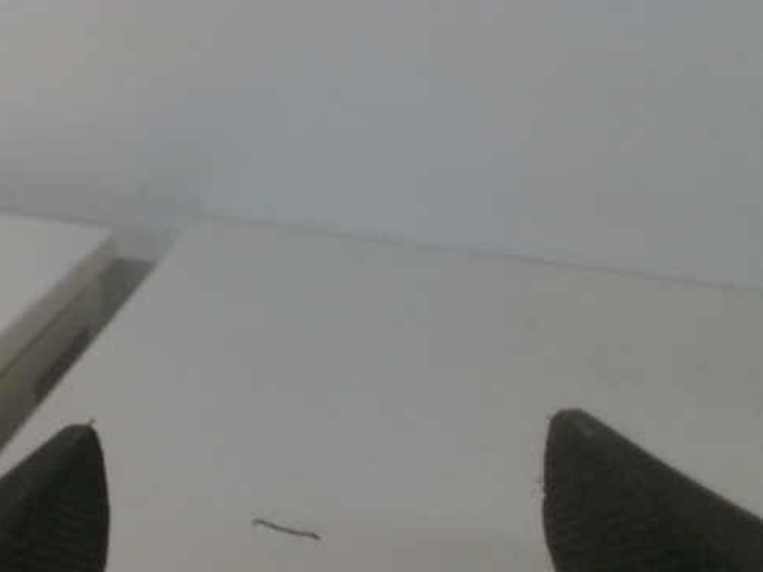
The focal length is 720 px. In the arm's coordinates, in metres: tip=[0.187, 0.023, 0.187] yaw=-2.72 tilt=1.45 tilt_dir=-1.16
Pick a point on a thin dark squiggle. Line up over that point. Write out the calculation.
Thin dark squiggle: at (291, 531)
Where the gripper would land: below the image
Offset right in the image ≈ 0.007 m
Offset up in the image ≈ 0.155 m
Image right, in the arm's axes = (cos(yaw), sin(yaw)) = (cos(-2.72), sin(-2.72)) = (-0.912, -0.409)
Image up, in the arm's axes = (-sin(yaw), cos(yaw)) = (0.409, -0.912)
Move = offset right · image right + offset up · image up = 0.007 · (-0.912, -0.409) + 0.155 · (0.409, -0.912) = (0.057, -0.144) m
New position = tip + move = (0.187, 0.023) + (0.057, -0.144) = (0.244, -0.121) m
Distance to move = √(0.057² + (-0.144)²) = 0.155 m
Lined up already (within 0.02 m)? 0.155 ≥ 0.02, so no
